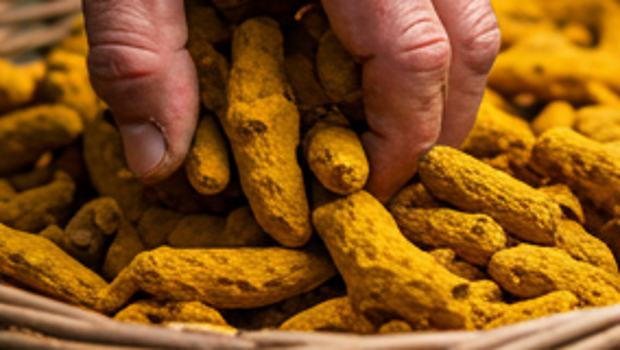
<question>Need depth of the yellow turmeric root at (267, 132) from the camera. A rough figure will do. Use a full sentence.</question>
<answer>The depth of the yellow turmeric root at (267, 132) is 402 millimetres.</answer>
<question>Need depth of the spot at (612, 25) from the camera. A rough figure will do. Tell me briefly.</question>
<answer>The depth of the spot at (612, 25) is 537 millimetres.</answer>
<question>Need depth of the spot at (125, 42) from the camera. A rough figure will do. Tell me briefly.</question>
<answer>The depth of the spot at (125, 42) is 392 millimetres.</answer>
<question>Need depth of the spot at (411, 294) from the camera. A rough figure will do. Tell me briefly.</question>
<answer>The depth of the spot at (411, 294) is 377 millimetres.</answer>
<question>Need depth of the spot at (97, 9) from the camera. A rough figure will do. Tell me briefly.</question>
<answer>The depth of the spot at (97, 9) is 397 millimetres.</answer>
